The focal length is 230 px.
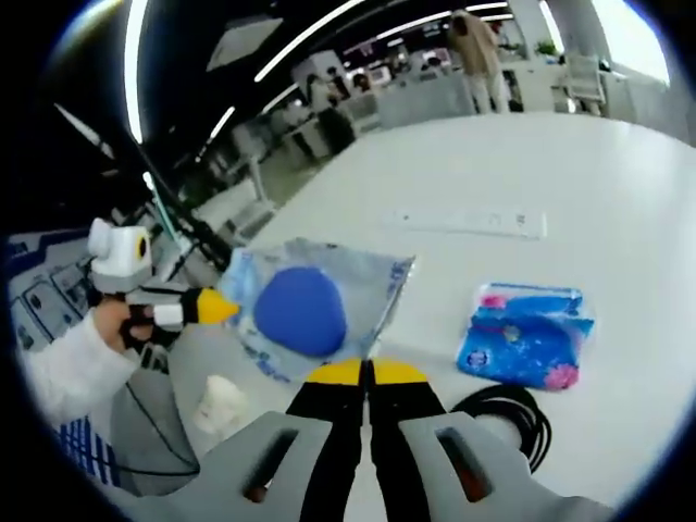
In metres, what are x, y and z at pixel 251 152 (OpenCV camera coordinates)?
(-2.286, -2.132, 4.104)

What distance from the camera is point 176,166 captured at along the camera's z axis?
3.429 m

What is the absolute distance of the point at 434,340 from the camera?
0.749 feet

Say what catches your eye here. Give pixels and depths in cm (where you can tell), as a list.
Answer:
- blue wipes pack (523, 337): 17.0 cm
- bag (375, 277): 16.7 cm
- coiled black cable (507, 414)

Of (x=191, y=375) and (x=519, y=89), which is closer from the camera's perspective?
(x=191, y=375)

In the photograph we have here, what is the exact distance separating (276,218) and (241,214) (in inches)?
54.44

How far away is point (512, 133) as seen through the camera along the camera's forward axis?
454 mm

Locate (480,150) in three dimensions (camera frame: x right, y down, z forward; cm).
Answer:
(28.4, -24.8, 45.8)

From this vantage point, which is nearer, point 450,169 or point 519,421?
point 519,421

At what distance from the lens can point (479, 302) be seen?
0.760 ft

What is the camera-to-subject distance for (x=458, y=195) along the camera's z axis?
380mm

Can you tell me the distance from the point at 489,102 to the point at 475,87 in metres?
0.232

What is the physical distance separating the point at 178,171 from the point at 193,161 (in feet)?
1.260

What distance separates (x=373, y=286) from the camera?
0.166 meters

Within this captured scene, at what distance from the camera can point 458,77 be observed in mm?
652

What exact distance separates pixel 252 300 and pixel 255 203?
1.823 m

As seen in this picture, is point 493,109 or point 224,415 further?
point 493,109

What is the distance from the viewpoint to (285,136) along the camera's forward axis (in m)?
4.073
